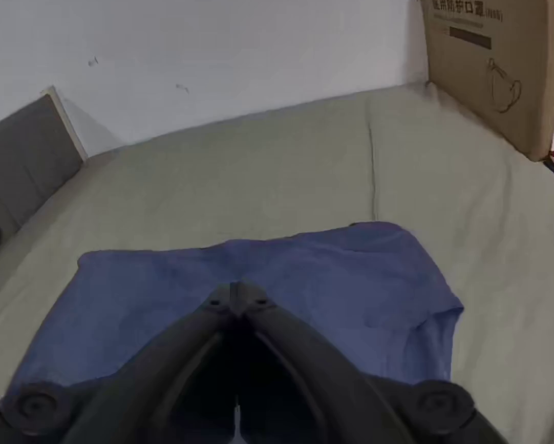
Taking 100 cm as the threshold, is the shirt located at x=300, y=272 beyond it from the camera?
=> no
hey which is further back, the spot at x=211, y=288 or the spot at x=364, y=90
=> the spot at x=364, y=90
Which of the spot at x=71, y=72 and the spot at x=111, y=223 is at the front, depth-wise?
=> the spot at x=111, y=223
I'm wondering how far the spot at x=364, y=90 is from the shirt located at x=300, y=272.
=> around 81.9 cm
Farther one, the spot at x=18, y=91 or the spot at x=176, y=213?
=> the spot at x=18, y=91
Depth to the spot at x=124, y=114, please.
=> around 101.6 cm
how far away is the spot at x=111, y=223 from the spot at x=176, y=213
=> around 19.0 cm
